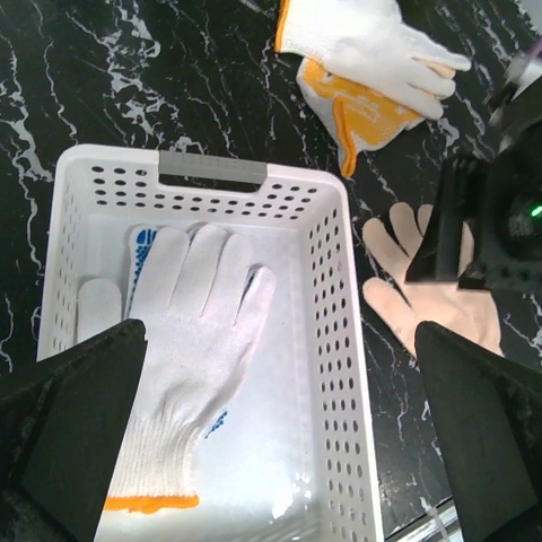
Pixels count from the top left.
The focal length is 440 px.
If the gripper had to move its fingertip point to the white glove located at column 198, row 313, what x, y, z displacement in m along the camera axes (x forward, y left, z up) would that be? (0.206, 0.066, -0.012)
